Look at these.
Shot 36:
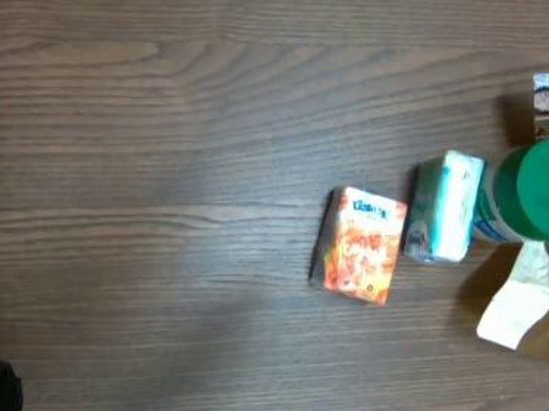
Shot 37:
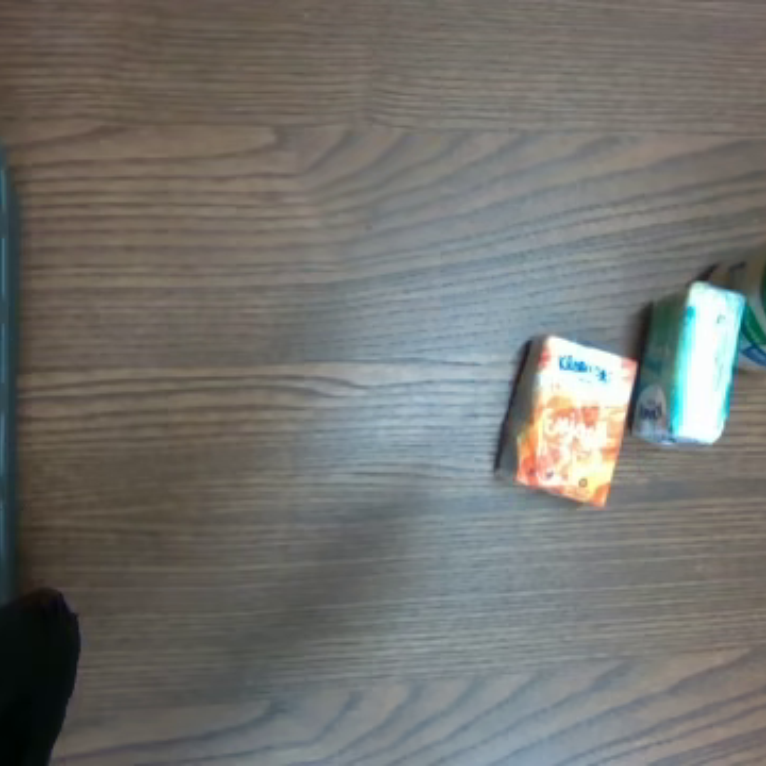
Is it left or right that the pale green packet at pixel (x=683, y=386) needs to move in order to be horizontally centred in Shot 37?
left

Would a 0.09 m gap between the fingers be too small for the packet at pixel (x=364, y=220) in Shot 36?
no

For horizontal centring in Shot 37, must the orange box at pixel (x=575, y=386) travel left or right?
left

